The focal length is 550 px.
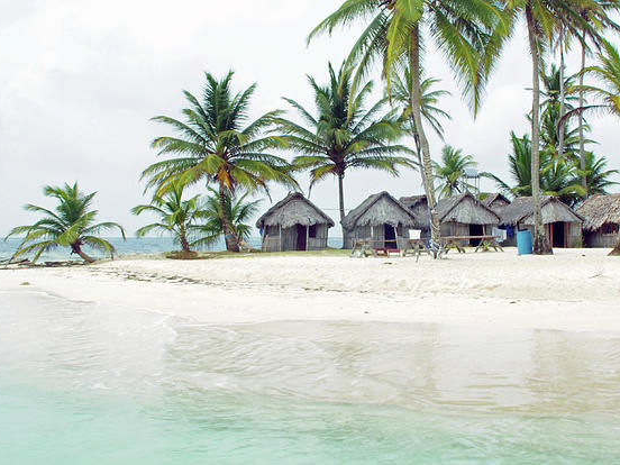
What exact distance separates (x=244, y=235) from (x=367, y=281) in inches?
581

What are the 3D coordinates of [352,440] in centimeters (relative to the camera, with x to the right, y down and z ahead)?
(24, 115, 303)

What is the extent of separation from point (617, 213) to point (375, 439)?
25335 millimetres

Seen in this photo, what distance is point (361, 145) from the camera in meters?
22.6

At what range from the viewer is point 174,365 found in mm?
4847

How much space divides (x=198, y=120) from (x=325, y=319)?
16.8 m

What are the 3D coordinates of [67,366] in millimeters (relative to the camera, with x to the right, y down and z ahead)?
(-2076, 1162, 5044)

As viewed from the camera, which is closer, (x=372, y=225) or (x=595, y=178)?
(x=372, y=225)

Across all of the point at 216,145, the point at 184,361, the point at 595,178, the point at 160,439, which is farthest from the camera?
the point at 595,178

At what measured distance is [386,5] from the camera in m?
14.2

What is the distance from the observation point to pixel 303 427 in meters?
3.27

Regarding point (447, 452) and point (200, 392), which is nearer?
point (447, 452)

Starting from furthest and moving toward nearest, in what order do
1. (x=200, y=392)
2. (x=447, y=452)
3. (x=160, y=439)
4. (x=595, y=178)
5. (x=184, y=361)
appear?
(x=595, y=178) > (x=184, y=361) > (x=200, y=392) > (x=160, y=439) > (x=447, y=452)

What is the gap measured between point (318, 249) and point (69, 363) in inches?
750

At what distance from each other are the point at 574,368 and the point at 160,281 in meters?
9.85

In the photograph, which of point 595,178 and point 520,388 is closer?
point 520,388

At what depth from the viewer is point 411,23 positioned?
13.1 m

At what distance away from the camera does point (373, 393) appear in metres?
3.77

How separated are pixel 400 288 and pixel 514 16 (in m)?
11.1

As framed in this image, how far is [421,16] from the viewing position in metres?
13.8

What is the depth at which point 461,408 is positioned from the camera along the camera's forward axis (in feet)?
11.1

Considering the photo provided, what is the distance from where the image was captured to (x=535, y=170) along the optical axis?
16.0 metres

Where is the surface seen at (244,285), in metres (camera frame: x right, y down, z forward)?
(-1.23, 1.02, 10.73)
